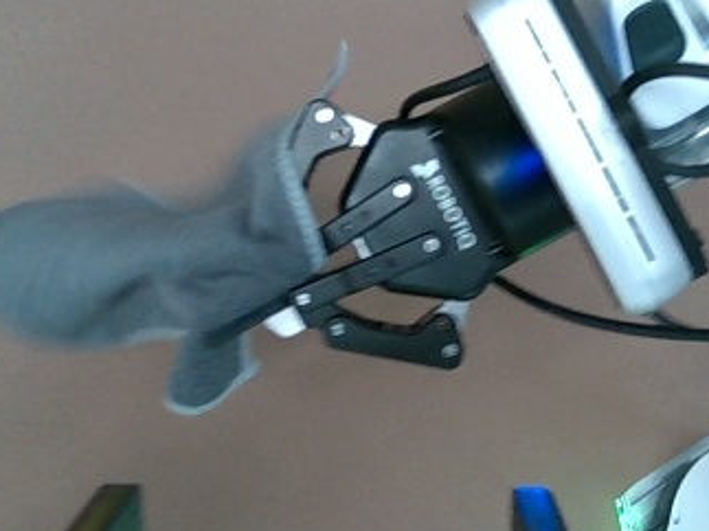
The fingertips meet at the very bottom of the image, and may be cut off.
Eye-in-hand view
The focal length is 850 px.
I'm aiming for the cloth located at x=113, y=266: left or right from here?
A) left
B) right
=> A) left
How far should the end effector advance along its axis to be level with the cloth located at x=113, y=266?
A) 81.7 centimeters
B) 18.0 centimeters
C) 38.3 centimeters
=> B) 18.0 centimeters
